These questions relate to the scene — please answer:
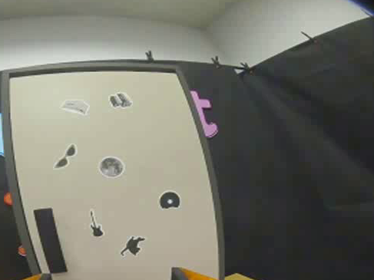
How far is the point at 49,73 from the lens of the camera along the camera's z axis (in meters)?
0.469

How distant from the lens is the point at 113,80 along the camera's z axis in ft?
1.739

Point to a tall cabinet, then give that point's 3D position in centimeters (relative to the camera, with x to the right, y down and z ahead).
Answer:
[113,203], at (-13.6, 13.7, 44.5)

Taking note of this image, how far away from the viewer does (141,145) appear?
1.668 ft

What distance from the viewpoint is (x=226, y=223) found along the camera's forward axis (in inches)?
46.01

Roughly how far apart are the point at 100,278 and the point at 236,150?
101.4 centimetres

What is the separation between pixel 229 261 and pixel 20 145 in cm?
115.1

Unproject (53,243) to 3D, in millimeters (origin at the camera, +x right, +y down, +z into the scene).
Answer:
(-231, 210, 366)

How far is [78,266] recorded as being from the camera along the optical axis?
381 millimetres

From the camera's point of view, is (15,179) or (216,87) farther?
(216,87)

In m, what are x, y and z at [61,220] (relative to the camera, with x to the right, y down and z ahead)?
(-0.223, 0.164, 0.388)

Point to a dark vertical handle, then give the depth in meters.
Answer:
(50,240), 0.364 meters

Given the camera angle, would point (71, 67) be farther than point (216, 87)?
No

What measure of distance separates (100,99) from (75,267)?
1.294ft

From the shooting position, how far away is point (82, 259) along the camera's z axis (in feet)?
1.269

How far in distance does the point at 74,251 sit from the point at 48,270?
0.224 ft

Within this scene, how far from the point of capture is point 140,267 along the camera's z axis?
43.6 centimetres

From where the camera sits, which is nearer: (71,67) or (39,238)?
(39,238)

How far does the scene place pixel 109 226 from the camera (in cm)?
42.9
